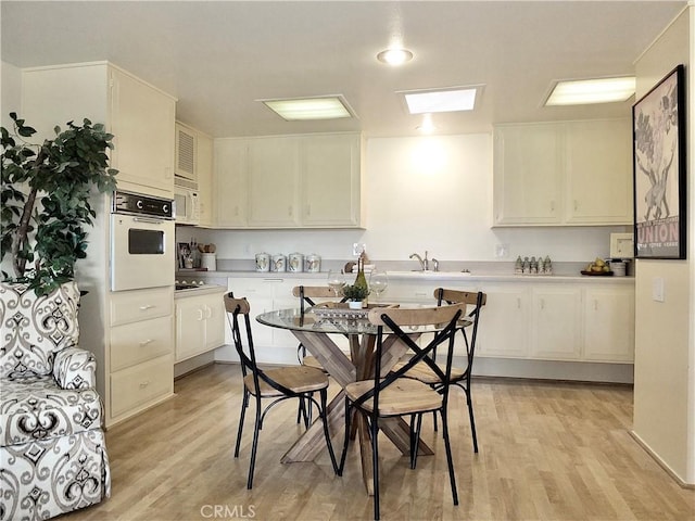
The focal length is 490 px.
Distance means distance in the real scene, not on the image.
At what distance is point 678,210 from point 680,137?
0.35 meters

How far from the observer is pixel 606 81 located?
11.2 ft

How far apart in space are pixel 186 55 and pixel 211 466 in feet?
7.75

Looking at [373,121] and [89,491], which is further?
[373,121]

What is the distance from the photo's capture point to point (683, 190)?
2.38m

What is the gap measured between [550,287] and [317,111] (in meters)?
2.48

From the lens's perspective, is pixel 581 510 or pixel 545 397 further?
pixel 545 397

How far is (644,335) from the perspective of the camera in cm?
286

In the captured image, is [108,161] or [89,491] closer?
[89,491]

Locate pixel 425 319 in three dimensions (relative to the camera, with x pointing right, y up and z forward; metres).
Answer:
(0.33, -0.25, 2.11)

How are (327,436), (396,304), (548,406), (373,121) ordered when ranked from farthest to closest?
(373,121) → (548,406) → (396,304) → (327,436)

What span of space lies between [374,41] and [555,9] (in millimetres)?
941

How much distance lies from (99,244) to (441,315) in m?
2.22

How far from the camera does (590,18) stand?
2.51 m

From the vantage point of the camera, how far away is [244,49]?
2879 mm

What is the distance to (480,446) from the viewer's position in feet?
9.35

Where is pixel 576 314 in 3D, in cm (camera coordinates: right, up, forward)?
(194, -46, 417)

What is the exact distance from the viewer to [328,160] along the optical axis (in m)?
4.86

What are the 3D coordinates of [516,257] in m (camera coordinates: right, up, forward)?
(1.66, 0.03, 4.84)

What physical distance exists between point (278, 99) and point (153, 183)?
1.13 metres

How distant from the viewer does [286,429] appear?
3111mm

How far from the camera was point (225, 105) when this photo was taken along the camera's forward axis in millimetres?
3973

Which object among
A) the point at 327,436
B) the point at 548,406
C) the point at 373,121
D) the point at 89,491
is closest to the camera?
the point at 89,491
